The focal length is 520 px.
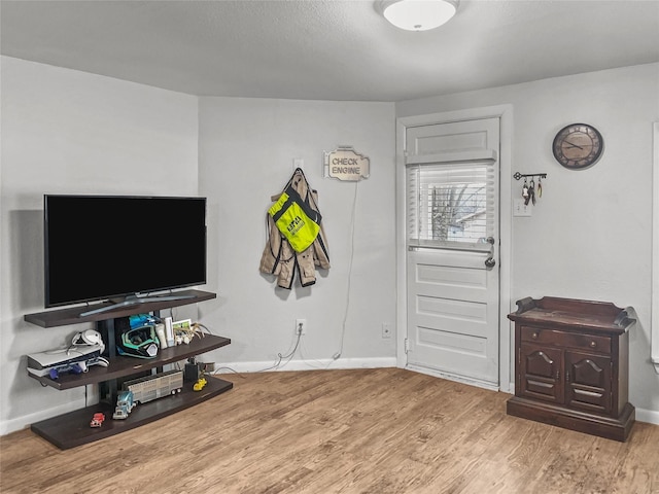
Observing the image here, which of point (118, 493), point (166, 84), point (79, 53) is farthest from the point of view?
point (166, 84)

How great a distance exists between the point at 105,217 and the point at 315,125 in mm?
1868

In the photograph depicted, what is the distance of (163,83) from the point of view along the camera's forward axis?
379 cm

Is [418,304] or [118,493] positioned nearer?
[118,493]

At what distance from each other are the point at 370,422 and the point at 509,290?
4.78ft

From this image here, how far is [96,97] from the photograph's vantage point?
354 centimetres

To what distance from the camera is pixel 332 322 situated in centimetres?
442

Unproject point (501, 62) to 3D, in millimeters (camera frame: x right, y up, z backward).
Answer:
(1079, 1156, -3236)

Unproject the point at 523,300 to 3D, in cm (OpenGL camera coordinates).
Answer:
(138, -38, -368)

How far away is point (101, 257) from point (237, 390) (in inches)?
55.5

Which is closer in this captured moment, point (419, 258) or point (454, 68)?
point (454, 68)

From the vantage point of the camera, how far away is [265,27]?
8.70ft

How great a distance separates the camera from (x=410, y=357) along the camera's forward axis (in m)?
4.42

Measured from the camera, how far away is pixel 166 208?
143 inches

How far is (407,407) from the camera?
11.8 ft

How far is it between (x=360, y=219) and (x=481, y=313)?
1247 mm

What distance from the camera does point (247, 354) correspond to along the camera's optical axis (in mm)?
4332

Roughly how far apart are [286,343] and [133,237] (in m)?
1.59

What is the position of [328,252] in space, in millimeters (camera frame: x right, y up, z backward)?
(-4, -48, -4395)

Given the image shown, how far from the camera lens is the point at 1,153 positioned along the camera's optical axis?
122 inches

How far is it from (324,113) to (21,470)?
3.22 m

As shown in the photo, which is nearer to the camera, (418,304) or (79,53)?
(79,53)

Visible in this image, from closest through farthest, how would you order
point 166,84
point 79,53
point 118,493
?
point 118,493
point 79,53
point 166,84
